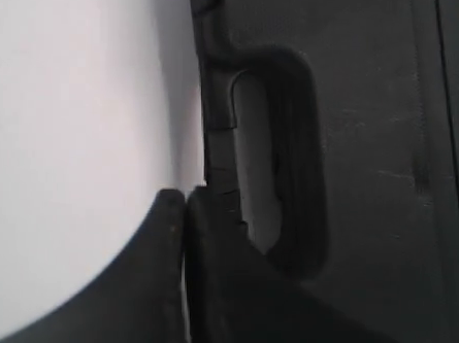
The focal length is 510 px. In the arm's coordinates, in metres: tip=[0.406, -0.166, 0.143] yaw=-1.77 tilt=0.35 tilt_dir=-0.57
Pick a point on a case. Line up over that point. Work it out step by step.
Case: pixel (370, 91)
Going straight down, the gripper lands at: (145, 153)
Gap right in the image ≈ 0.108 m
Gap up in the image ≈ 0.037 m
Image right, in the arm's axes = (cos(yaw), sin(yaw)) = (cos(-1.77), sin(-1.77)) = (-0.198, -0.980)
Image up, in the arm's axes = (-sin(yaw), cos(yaw)) = (0.980, -0.198)
Move = gap right · image right + gap up · image up = 0.108 · (-0.198, -0.980) + 0.037 · (0.980, -0.198) = (0.015, -0.113) m
New position = tip + move = (0.406, -0.166) + (0.015, -0.113) = (0.421, -0.279) m
Length of the move = √(0.015² + (-0.113)²) = 0.114 m
Already lined up (within 0.02 m)? 0.114 ≥ 0.02, so no
